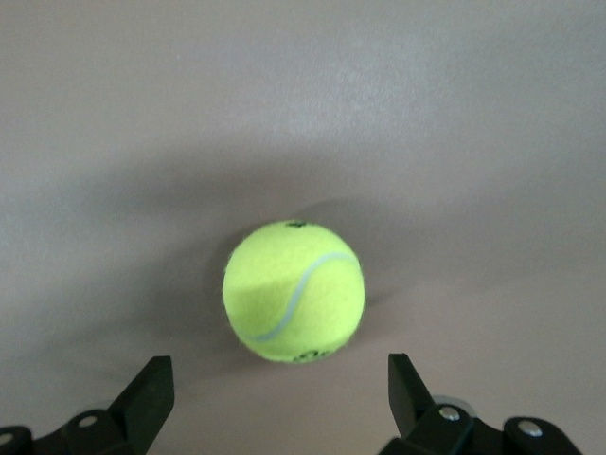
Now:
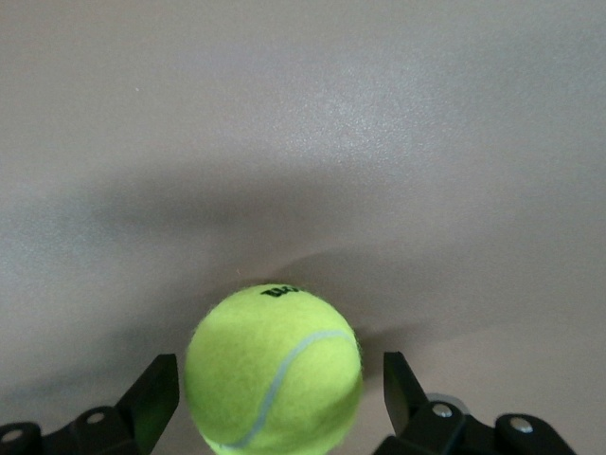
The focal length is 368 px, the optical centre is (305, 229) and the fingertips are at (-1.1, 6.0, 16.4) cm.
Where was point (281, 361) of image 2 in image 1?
[303, 272]
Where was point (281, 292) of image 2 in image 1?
[301, 224]
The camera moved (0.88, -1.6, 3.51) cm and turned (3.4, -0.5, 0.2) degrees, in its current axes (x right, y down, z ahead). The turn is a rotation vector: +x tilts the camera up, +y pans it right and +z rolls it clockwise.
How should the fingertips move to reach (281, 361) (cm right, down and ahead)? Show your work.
Same point in image 1: (303, 272)
Lens distortion: small
Corrected for the turn = (303, 272) rotated by (-3.4, 0.5, -0.2) degrees = (306, 294)
Shift in y = 294 − 361 = -67 px
Pixels from centre = 294 − 229 = 65 px
Depth = (focal length × move down − pixels from centre × move ahead) / shift = (368 × (-1.6) − 65 × 3.51) / (-67) = (-588.8 − 228.15) / (-67) = -816.95 / (-67) = 12.2 cm
Right of the camera = (x − centre x) × depth / focal length = (281 − 305) × 12.2 / 368 = -0.8 cm
Down from the camera = (y − centre y) × depth / focal length = (361 − 229) × 12.2 / 368 = 4.4 cm
From the fingertips = (right, down, depth) − fingertips = (-0.8, 4.4, 12.2) − (-1.1, 6.0, 16.4) = (0.3, -1.6, -4.2) cm
Would closing now pinch that exact spot? no
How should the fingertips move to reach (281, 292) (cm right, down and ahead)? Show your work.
Same point in image 1: (301, 224)
Lens distortion: small
Corrected for the turn = (301, 224) rotated by (-3.4, 0.5, -0.2) degrees = (304, 246)
Shift in y = 246 − 292 = -46 px
Pixels from centre = 246 − 229 = 17 px
Depth = (focal length × move down − pixels from centre × move ahead) / shift = (368 × (-1.6) − 17 × 3.51) / (-46) = (-588.8 − 59.67) / (-46) = -648.47 / (-46) = 14.1 cm
Right of the camera = (x − centre x) × depth / focal length = (281 − 305) × 14.1 / 368 = -0.9 cm
Down from the camera = (y − centre y) × depth / focal length = (292 − 229) × 14.1 / 368 = 2.4 cm
From the fingertips = (right, down, depth) − fingertips = (-0.9, 2.4, 14.1) − (-1.1, 6.0, 16.4) = (0.2, -3.6, -2.3) cm
Would closing now pinch that exact spot? no
